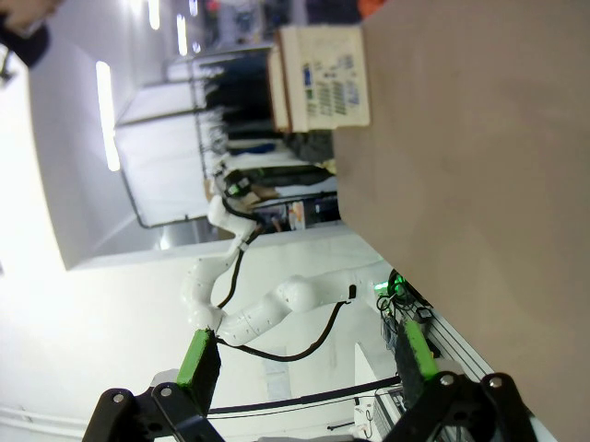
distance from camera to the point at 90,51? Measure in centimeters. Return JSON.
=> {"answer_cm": 220.0}
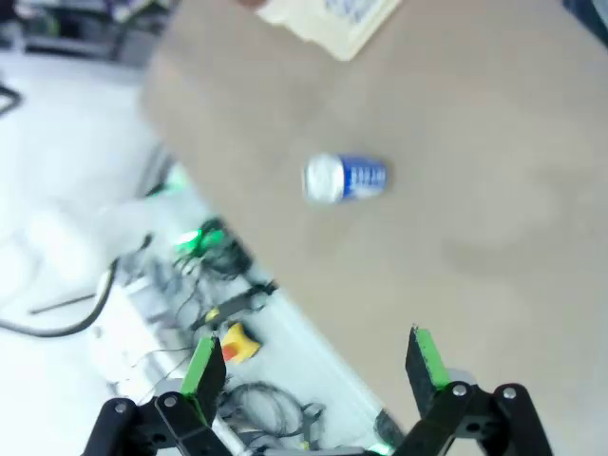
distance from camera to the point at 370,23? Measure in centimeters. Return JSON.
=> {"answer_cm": 38.8}
